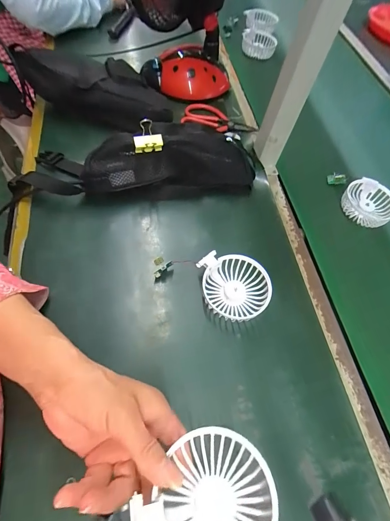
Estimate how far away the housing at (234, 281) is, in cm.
39.1
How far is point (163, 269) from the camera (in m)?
0.397
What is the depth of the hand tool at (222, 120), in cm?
57.6
